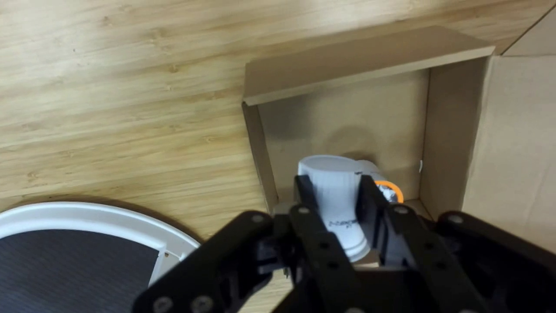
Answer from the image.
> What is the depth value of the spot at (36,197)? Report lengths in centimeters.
It's roughly 31.2 centimeters from the lens.
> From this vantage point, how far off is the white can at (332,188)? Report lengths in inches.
About 6.0 inches from the camera.
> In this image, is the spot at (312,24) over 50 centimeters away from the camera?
No.
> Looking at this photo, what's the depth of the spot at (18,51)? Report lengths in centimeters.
The depth is 24.0 centimeters.
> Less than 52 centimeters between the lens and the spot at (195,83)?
Yes.
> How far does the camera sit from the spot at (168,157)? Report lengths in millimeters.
Somewhere near 295 millimeters.
